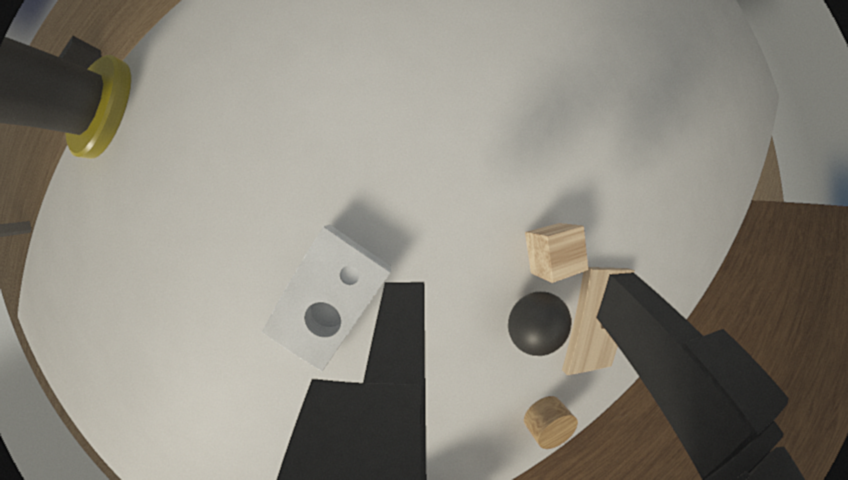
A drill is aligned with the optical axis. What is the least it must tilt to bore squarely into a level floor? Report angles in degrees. About 10 deg
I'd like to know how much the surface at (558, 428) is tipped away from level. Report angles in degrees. About 0 deg
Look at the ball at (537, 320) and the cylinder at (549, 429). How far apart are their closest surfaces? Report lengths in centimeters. About 6.1 cm
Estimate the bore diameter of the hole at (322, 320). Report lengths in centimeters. About 2.1 cm
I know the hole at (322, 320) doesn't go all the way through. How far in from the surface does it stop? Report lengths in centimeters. About 1.5 cm
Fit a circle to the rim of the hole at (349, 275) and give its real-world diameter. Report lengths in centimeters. About 1.1 cm
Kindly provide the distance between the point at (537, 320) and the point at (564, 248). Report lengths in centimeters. About 4.3 cm
